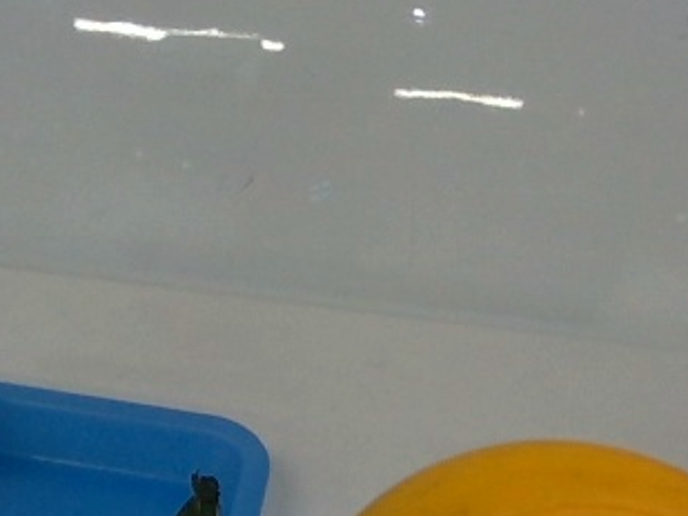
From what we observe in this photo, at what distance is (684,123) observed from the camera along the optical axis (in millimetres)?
620

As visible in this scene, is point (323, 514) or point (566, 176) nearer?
point (323, 514)

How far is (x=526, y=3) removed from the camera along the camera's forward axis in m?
0.606

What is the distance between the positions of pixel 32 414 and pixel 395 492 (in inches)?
16.36

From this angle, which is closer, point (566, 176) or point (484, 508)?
point (484, 508)

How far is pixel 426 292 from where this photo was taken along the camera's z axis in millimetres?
645

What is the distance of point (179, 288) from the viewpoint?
622mm

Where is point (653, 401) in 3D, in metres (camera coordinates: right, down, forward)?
(0.198, 0.093, 0.573)

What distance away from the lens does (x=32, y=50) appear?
0.615m

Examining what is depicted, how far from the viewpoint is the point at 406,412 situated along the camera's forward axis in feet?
1.740

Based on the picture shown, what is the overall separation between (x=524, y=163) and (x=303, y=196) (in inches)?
6.06

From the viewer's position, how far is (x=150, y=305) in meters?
0.600

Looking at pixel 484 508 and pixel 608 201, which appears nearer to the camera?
pixel 484 508

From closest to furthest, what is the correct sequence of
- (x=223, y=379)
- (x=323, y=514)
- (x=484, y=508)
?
(x=484, y=508) < (x=323, y=514) < (x=223, y=379)

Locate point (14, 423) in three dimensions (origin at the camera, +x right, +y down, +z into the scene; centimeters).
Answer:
(-17.1, 8.7, 45.2)

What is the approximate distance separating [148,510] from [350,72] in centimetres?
32.5

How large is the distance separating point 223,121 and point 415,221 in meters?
0.150

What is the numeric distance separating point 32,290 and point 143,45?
7.22 inches

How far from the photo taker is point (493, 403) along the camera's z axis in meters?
0.548

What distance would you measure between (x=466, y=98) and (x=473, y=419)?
22.1 centimetres

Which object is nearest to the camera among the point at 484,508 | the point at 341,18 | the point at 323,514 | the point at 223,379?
the point at 484,508

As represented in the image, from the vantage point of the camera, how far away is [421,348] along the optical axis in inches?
23.25

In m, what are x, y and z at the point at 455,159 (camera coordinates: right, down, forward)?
(0.076, -0.067, 0.626)
